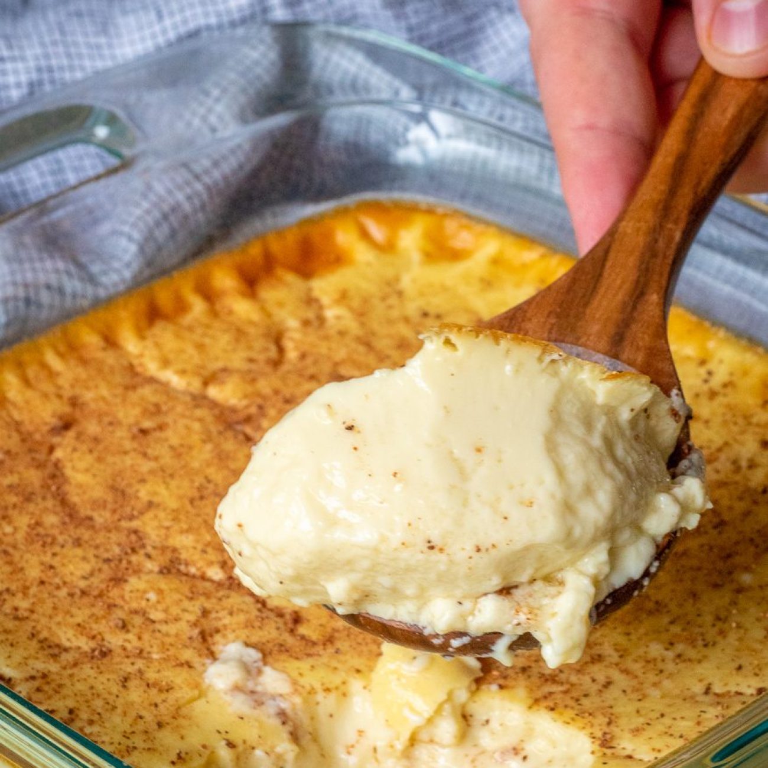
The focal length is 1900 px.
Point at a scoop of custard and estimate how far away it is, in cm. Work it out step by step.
Pixel: (466, 491)
Opposite edges: (217, 517), (700, 479)
Size in the image = √((700 − 217)² + (517 − 479)²) = 484 px
Physical size ≈ 9.0 cm
Depth = focal length × physical size / size in the image = 1900 × 9.0 / 484 = 35.3 cm
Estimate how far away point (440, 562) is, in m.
0.346
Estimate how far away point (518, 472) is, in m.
0.347
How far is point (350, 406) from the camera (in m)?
0.355
